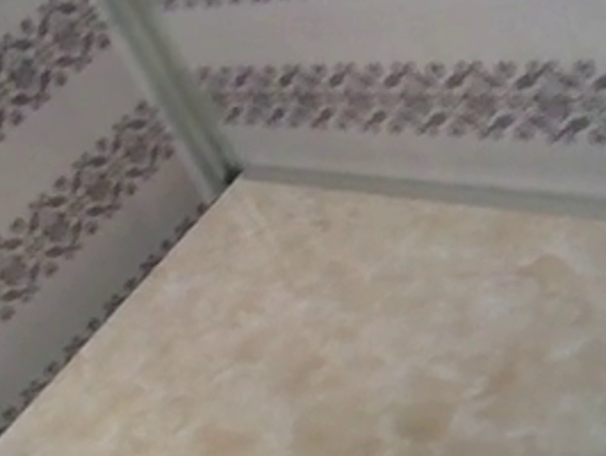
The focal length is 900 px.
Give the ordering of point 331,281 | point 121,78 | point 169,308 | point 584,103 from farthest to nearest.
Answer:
point 121,78 > point 169,308 > point 331,281 > point 584,103

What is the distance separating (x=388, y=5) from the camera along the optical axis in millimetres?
696

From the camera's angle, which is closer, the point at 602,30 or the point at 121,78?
the point at 602,30

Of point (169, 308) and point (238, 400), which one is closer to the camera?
point (238, 400)

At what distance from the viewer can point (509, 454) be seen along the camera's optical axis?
0.53 m

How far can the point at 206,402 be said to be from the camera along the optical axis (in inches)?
26.48

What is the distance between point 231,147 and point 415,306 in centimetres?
35.9

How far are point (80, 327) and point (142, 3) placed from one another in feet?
1.04

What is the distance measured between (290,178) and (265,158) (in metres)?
0.05

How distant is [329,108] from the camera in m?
0.82

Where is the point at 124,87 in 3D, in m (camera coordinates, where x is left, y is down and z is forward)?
(0.177, -0.137, 0.884)

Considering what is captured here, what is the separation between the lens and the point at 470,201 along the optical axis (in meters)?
0.75

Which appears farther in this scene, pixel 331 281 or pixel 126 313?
pixel 126 313

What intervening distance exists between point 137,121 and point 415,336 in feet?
1.33

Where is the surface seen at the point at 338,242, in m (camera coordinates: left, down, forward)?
(-0.029, 0.013, 0.761)

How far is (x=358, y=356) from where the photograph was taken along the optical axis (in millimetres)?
647

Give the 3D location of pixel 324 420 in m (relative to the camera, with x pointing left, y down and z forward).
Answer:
(-0.014, 0.132, 0.611)

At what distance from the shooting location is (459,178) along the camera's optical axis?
0.77m

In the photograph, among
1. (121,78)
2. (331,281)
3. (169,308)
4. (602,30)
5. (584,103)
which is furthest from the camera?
(121,78)

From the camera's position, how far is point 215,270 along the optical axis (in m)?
0.80

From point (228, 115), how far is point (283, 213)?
0.477ft

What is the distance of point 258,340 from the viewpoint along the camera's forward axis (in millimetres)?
705

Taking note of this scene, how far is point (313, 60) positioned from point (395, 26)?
4.02 inches
